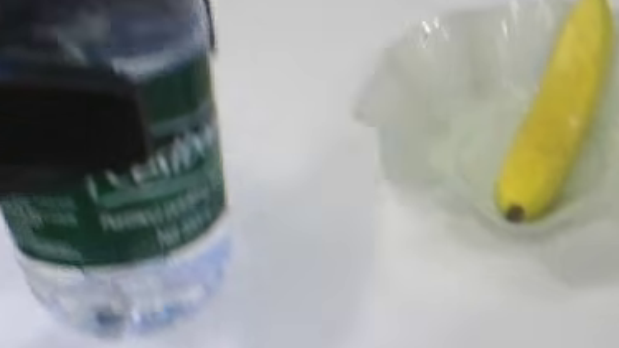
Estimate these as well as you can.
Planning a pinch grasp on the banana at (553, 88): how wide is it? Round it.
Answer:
4 centimetres.
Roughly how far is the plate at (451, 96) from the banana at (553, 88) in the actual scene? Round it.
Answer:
8 centimetres.
